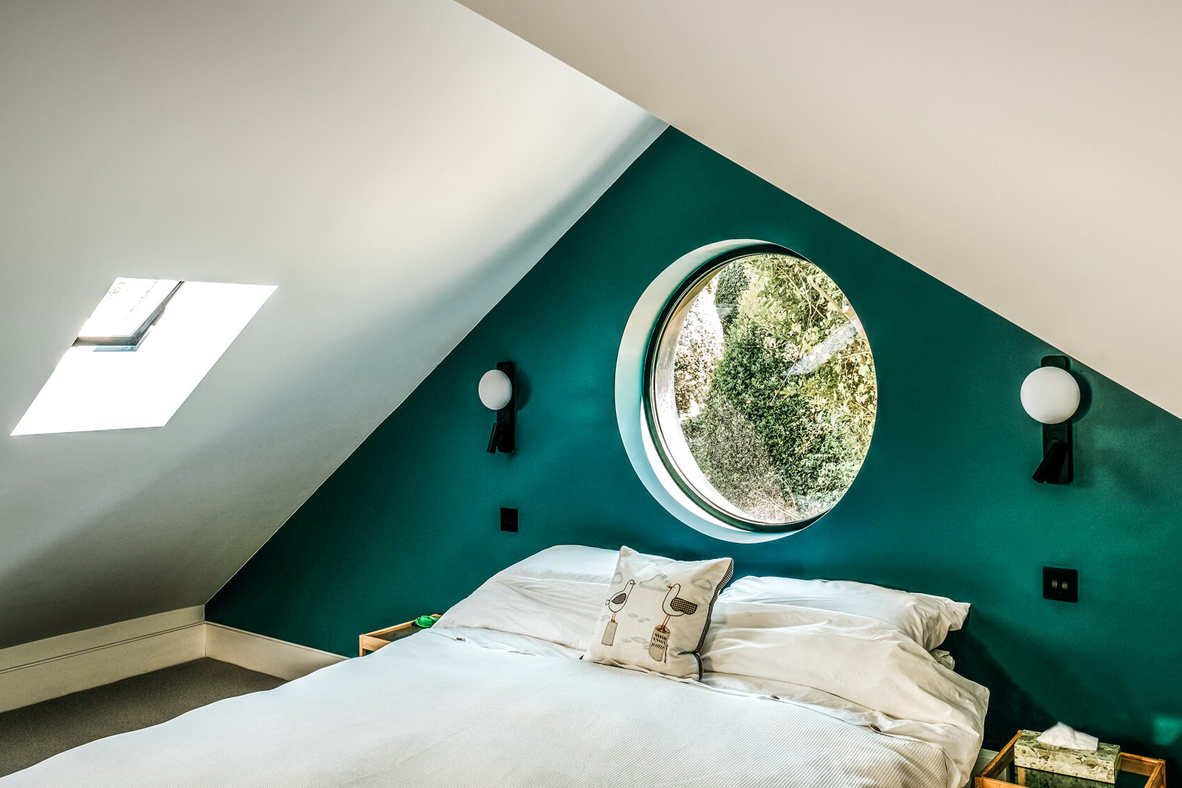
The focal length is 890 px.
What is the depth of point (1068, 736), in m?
2.35
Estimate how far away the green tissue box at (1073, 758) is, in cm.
224.5
